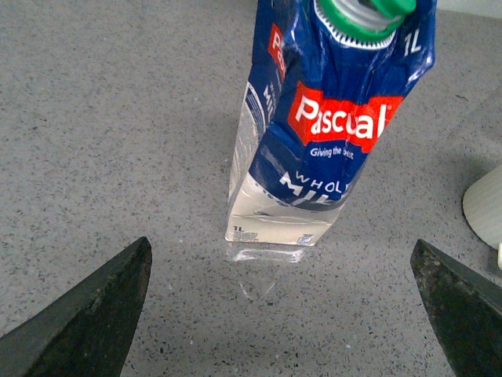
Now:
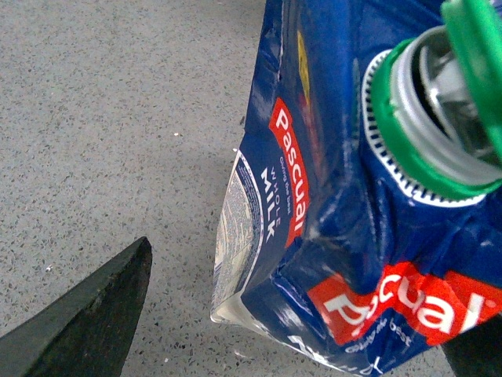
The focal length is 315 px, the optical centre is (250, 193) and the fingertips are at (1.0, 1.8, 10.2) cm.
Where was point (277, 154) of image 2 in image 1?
[273, 69]
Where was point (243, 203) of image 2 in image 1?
[251, 126]
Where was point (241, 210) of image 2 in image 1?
[250, 134]
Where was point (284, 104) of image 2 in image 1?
[276, 26]
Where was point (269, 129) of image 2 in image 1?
[268, 54]
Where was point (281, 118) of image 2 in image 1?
[275, 40]
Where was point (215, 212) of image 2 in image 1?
[228, 159]
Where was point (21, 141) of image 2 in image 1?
[70, 104]
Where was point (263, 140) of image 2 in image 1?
[264, 66]
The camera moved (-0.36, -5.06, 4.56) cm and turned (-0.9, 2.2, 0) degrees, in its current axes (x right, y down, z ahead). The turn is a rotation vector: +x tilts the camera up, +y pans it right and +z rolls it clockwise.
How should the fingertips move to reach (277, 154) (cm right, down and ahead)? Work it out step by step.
Same point in image 1: (273, 69)
Lens distortion: small
Without the rotation = (273, 69) rotated by (0.9, -2.2, 0) degrees = (261, 64)
Parallax in y = 64 - 154 = -90 px
Pixels from centre = 64 - 193 = -129 px
Depth = (focal length × move down - pixels from centre × move ahead) / parallax = (315 × (-5.06) - (-129) × 4.56) / (-90) = (-1593.9 - (-588.24)) / (-90) = -1005.66 / (-90) = 11.2 cm
Right of the camera = (x - centre x) × depth / focal length = (277 - 250) × 11.2 / 315 = 1.0 cm
Down from the camera = (y - centre y) × depth / focal length = (154 - 193) × 11.2 / 315 = -1.4 cm
Offset = (right, down, depth) - fingertips = (1.0, -1.4, 11.2) - (1.0, 1.8, 10.2) = (0.0, -3.2, 1.0) cm
Would the fingertips close on that exact spot? no
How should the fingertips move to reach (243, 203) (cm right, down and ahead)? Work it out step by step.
Same point in image 1: (251, 126)
Lens distortion: small
Without the rotation = (251, 126) rotated by (0.9, -2.2, 0) degrees = (239, 121)
Parallax in y = 121 - 203 = -82 px
Pixels from centre = 121 - 193 = -72 px
Depth = (focal length × move down - pixels from centre × move ahead) / parallax = (315 × (-5.06) - (-72) × 4.56) / (-82) = (-1593.9 - (-328.32)) / (-82) = -1265.58 / (-82) = 15.4 cm
Right of the camera = (x - centre x) × depth / focal length = (243 - 250) × 15.4 / 315 = -0.3 cm
Down from the camera = (y - centre y) × depth / focal length = (203 - 193) × 15.4 / 315 = 0.5 cm
Offset = (right, down, depth) - fingertips = (-0.3, 0.5, 15.4) - (1.0, 1.8, 10.2) = (-1.3, -1.3, 5.2) cm
Would the fingertips close on that exact spot? no
